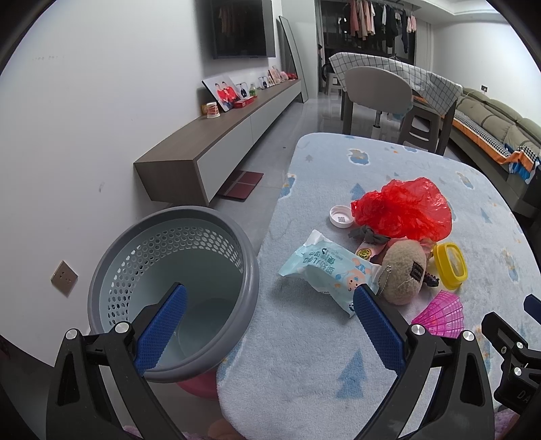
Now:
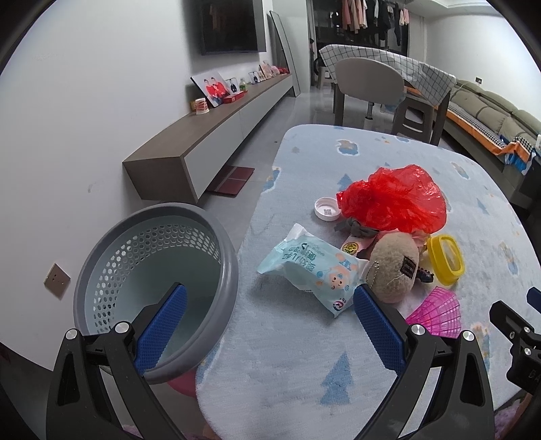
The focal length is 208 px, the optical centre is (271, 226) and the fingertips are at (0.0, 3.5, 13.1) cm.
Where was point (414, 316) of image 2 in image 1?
[421, 317]
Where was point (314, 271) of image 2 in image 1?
[333, 274]
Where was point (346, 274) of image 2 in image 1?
[361, 277]
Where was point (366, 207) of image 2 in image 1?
[379, 216]
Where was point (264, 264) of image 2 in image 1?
[286, 267]
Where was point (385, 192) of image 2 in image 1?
[397, 203]
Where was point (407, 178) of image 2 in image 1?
[417, 189]
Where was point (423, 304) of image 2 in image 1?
[429, 306]
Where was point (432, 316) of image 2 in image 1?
[437, 317]
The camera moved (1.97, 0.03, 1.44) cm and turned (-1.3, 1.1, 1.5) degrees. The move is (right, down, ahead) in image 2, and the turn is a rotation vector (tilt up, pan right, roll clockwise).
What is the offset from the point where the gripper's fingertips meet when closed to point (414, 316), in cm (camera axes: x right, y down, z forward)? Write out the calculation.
In image 1: (421, 317)
Lens distortion: too large to triangulate
Depth ~ 16.3 cm
Right of the camera ~ 14.9 cm
Down from the camera ~ 9.3 cm
Offset = (right, down, depth) - fingertips = (14.9, 9.3, 16.3) - (0.0, 3.5, 13.1) = (14.9, 5.8, 3.2) cm
Between the fingers? no
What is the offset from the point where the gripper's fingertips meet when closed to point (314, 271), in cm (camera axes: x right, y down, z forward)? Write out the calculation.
In image 1: (333, 274)
Lens distortion: too large to triangulate
Depth ~ 18.8 cm
Right of the camera ~ 4.1 cm
Down from the camera ~ 4.2 cm
Offset = (right, down, depth) - fingertips = (4.1, 4.2, 18.8) - (0.0, 3.5, 13.1) = (4.1, 0.7, 5.7) cm
Between the fingers? no
